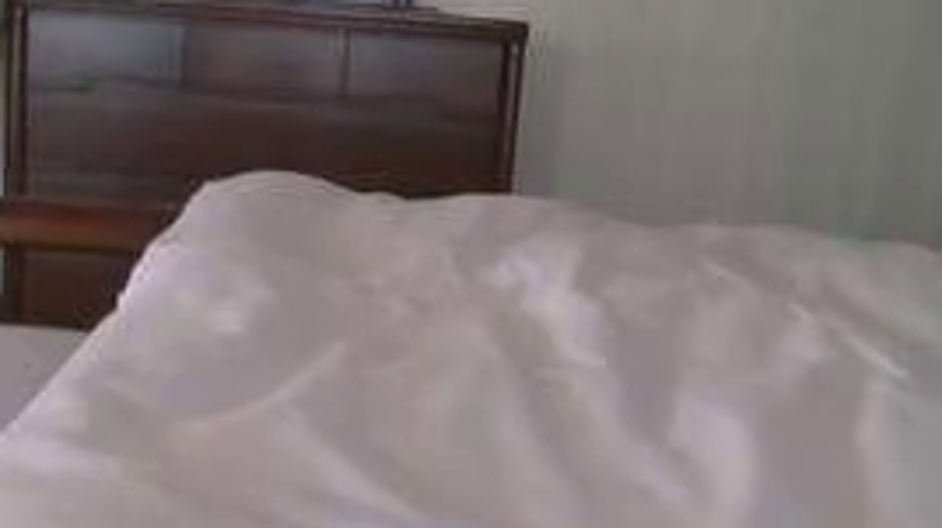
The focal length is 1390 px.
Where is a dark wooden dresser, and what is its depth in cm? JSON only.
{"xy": [141, 92], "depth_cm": 310.1}
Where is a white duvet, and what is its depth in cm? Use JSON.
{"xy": [842, 491], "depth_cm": 60.0}
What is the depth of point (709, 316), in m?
0.957
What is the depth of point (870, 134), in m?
3.649
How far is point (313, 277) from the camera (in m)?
0.948
